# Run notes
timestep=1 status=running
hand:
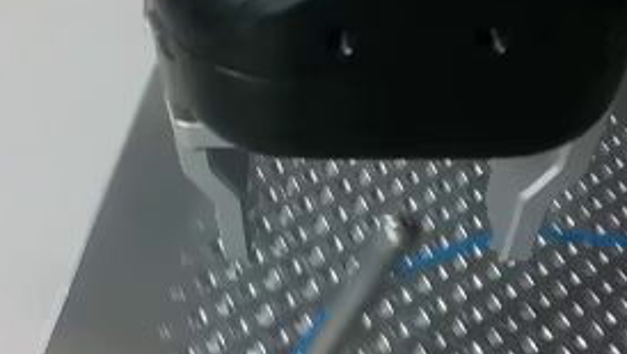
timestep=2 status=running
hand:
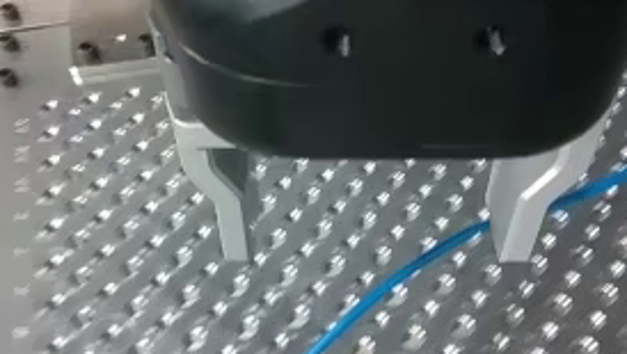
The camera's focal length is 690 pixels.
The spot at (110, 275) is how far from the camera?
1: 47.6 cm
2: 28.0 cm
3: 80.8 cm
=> 2
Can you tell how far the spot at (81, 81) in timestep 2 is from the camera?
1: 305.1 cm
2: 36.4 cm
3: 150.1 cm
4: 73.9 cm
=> 2
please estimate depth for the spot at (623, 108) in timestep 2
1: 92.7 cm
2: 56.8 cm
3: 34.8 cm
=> 3
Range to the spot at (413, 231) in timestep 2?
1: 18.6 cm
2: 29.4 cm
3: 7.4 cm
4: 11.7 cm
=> 2
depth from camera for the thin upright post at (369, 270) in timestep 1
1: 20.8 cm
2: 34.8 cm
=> 1
